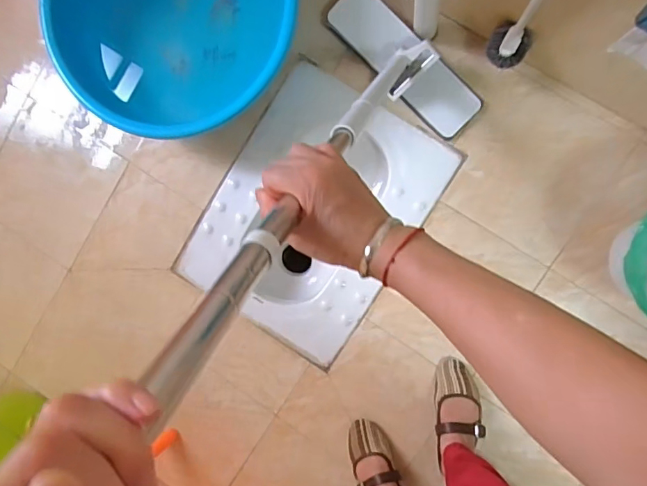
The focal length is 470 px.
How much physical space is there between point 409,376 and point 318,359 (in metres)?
0.202

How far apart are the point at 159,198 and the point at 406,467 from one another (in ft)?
2.686

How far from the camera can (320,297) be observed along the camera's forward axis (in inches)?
41.26

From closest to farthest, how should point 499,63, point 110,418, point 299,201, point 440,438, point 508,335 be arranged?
point 110,418 < point 508,335 < point 299,201 < point 499,63 < point 440,438

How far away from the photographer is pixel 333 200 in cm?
34.6

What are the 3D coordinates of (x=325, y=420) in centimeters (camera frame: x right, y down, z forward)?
(0.4, 39.9, 105.6)

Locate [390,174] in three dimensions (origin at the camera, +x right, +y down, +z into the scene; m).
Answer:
(0.146, -0.149, 1.017)

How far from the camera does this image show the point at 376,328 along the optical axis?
103.2cm

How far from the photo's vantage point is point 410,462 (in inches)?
40.41

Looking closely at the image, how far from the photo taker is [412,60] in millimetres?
892

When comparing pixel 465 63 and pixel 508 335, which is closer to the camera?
pixel 508 335

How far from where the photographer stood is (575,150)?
0.928 m

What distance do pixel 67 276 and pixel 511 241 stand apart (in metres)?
1.027

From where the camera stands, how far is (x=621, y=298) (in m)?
0.919

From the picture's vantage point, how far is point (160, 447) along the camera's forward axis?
1084 mm

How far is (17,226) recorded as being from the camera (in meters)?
1.189

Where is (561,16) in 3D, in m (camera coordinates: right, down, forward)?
(0.378, -0.361, 0.747)

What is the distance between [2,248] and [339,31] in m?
0.984

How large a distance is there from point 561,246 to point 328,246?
29.73 inches

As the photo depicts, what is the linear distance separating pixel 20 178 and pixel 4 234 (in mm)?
153

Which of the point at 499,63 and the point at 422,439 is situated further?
the point at 422,439

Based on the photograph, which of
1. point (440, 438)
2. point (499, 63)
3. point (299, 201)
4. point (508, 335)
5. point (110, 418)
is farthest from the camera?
point (440, 438)

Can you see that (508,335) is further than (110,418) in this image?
Yes
